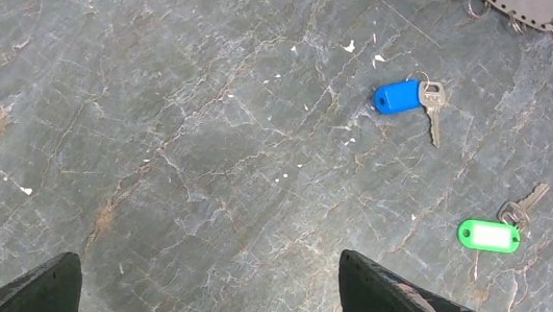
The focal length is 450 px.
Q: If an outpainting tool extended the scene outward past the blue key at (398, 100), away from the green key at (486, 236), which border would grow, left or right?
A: left
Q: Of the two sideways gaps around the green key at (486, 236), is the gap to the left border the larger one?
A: yes
